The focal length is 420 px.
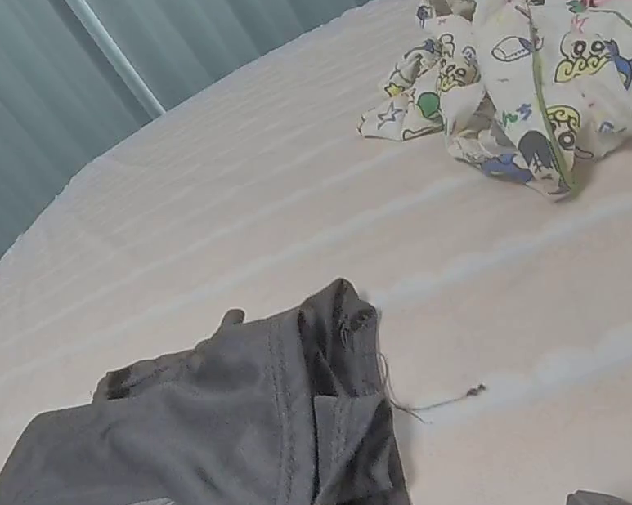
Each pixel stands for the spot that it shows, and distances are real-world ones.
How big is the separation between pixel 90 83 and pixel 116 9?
320 mm

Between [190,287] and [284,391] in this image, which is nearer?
[284,391]

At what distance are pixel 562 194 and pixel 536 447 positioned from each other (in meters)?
0.141

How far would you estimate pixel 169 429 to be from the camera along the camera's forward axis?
8.24 inches

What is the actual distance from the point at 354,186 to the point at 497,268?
0.157 metres

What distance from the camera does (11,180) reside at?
6.019 feet

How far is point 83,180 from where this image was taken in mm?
1201

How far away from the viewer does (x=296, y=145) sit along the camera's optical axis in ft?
1.541

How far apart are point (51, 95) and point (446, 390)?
6.455 feet

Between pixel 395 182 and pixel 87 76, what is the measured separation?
1.699m

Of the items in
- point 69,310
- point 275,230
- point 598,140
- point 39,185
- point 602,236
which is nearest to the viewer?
point 602,236

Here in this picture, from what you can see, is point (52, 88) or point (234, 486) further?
point (52, 88)

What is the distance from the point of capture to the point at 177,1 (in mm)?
1387

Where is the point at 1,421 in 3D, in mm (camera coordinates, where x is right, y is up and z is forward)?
(-344, -171, 380)

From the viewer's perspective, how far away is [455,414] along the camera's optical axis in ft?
0.525

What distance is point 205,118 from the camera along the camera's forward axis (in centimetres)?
87.4

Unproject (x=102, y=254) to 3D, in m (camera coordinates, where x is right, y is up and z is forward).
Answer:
(-0.295, 0.001, 0.559)

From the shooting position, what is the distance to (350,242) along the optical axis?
284 millimetres

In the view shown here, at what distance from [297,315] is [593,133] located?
0.192 metres

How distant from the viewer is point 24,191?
1.875m

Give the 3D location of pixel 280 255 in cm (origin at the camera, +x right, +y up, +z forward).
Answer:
(-2.7, -0.2, 31.6)

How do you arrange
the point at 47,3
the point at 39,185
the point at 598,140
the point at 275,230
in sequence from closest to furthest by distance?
1. the point at 598,140
2. the point at 275,230
3. the point at 47,3
4. the point at 39,185

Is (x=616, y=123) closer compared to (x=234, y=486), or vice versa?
(x=234, y=486)
